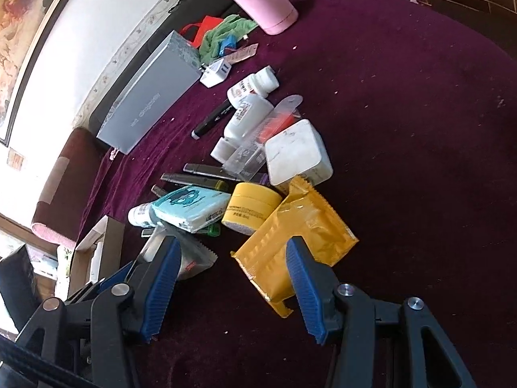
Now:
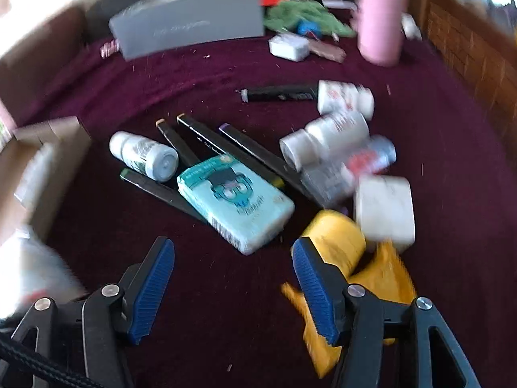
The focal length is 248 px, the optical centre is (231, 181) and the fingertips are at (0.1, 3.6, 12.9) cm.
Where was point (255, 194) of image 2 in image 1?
[198, 196]
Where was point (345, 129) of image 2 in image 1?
[244, 114]
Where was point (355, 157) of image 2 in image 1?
[264, 128]
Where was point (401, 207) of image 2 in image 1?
[303, 143]
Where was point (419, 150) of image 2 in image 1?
[329, 79]
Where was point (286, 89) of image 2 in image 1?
[217, 110]
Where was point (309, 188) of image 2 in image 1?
[233, 175]
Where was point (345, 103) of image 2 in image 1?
[248, 93]
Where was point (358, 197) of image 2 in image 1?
[267, 158]
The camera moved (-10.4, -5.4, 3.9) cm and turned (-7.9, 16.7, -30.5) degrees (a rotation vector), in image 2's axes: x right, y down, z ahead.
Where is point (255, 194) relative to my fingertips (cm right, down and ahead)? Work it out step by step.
Match in image 1: (198, 196)
Lens distortion: small
Corrected for the turn = (198, 196) rotated by (7.9, -16.7, 30.5) degrees = (128, 122)
Parallax in x = 128 - 255 = -127 px
Pixels from centre = 128 - 231 = -103 px
Depth = (focal length · move right - pixels from centre · move ahead) / parallax = (248 · (-10.4) - (-103) · 3.9) / (-127) = (-2579.2 - (-401.7)) / (-127) = -2177.5 / (-127) = 17.1 cm
Right of the camera = (x - centre x) · depth / focal length = (255 - 231) · 17.1 / 248 = 1.7 cm
Down from the camera = (y - centre y) · depth / focal length = (194 - 181) · 17.1 / 248 = 0.9 cm
Offset = (right, down, depth) - fingertips = (1.7, 0.9, 17.1) - (0.1, 3.6, 12.9) = (1.6, -2.7, 4.2) cm
Would the fingertips close on that exact spot? no
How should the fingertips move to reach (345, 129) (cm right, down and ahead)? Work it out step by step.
Match in image 1: (244, 114)
Lens distortion: too large to triangulate
Estimated depth ≈ 18.3 cm
Right of the camera ≈ 9.3 cm
Down from the camera ≈ -4.2 cm
Offset = (right, down, depth) - fingertips = (9.3, -4.2, 18.3) - (0.1, 3.6, 12.9) = (9.2, -7.8, 5.4) cm
Would the fingertips close on that exact spot? no
